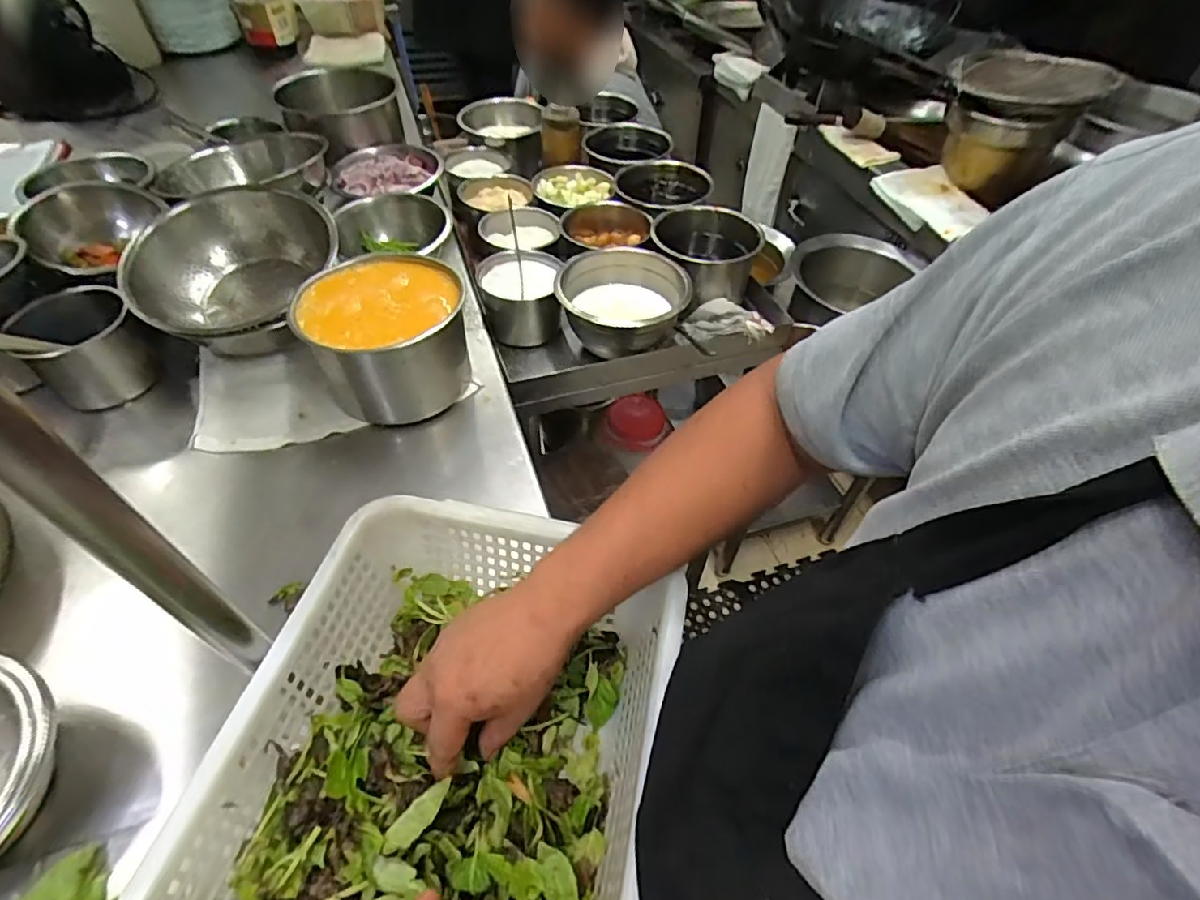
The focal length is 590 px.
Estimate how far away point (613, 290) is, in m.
0.75
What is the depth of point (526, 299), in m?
0.77
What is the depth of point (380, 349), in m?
0.60
